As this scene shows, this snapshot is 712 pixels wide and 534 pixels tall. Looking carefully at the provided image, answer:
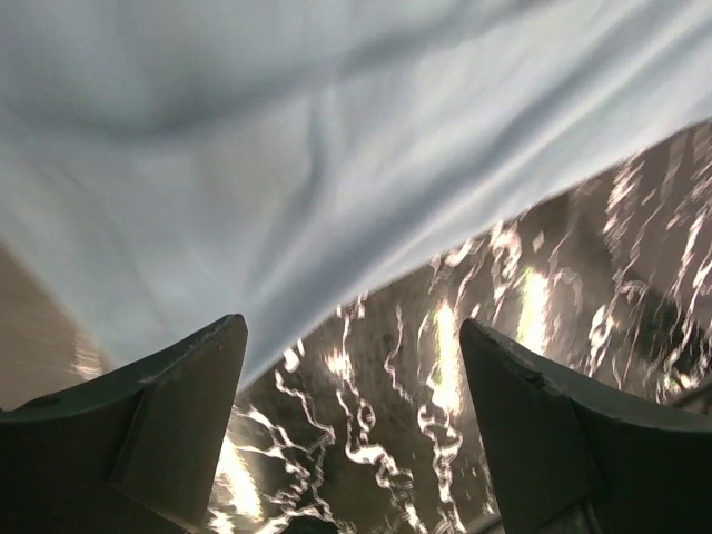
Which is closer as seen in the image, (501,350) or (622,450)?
(622,450)

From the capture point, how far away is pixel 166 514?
0.300 feet

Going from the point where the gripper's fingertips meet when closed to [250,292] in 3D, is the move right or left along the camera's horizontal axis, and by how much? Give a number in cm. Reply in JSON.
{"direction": "left", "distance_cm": 4.7}

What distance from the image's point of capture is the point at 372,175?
198 millimetres

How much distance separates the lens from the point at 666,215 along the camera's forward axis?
0.327 meters

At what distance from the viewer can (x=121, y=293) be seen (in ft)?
0.560

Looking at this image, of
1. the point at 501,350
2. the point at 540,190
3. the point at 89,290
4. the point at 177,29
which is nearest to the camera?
the point at 501,350

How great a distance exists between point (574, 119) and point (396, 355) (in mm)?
166

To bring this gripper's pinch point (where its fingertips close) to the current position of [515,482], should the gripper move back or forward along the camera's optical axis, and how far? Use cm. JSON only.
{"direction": "back", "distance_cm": 4.8}

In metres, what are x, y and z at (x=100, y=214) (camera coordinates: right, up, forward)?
(-0.095, 0.021, 0.159)

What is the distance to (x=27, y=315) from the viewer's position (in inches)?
6.57

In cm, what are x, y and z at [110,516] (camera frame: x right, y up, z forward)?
(-4.2, -4.2, 7.3)

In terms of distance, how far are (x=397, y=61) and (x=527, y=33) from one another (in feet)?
0.224

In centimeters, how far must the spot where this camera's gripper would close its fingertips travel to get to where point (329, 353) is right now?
9.7

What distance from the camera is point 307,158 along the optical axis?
0.598 ft

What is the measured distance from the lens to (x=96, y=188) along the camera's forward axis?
6.23 inches

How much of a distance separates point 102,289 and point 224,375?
75 millimetres

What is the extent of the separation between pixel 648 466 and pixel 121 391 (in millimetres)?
87

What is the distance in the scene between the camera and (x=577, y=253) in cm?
29.9

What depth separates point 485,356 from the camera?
125 mm

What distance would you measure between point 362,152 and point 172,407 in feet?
0.441

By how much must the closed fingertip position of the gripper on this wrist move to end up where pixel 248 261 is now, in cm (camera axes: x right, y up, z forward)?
(-4.6, 2.3, 4.2)

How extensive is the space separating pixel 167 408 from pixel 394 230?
0.487 ft

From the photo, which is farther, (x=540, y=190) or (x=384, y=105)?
(x=540, y=190)

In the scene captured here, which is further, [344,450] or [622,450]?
[344,450]

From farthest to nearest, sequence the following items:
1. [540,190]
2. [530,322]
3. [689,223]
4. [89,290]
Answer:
[689,223], [530,322], [540,190], [89,290]

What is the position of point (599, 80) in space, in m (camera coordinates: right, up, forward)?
(0.127, 0.100, 0.226)
